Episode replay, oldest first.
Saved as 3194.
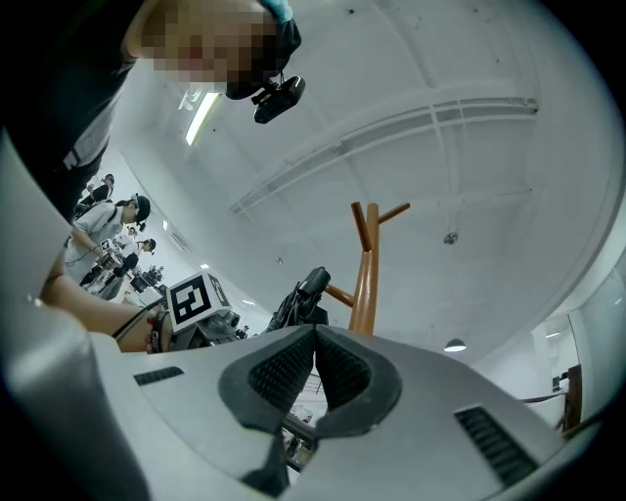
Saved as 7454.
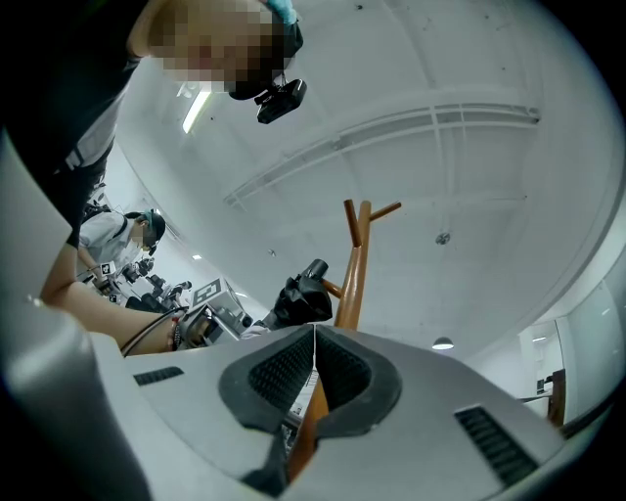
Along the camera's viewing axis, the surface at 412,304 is 3.57 m out.
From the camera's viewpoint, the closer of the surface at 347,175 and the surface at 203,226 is the surface at 347,175.
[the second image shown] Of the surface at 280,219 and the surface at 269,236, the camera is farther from the surface at 269,236.
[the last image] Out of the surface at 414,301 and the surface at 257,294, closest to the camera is the surface at 414,301.
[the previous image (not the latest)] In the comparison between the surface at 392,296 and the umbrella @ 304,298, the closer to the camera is the umbrella @ 304,298.
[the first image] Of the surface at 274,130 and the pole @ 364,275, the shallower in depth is the pole @ 364,275.
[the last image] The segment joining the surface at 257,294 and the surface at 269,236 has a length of 2.04 m.
